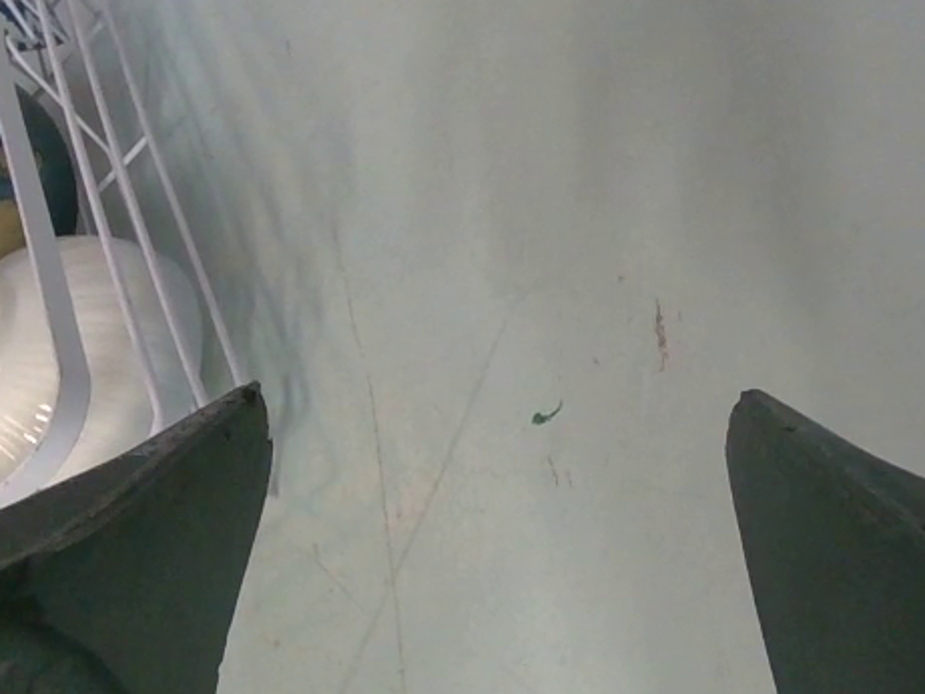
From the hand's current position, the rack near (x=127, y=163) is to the left.
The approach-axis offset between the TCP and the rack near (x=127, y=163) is 26.7 centimetres.
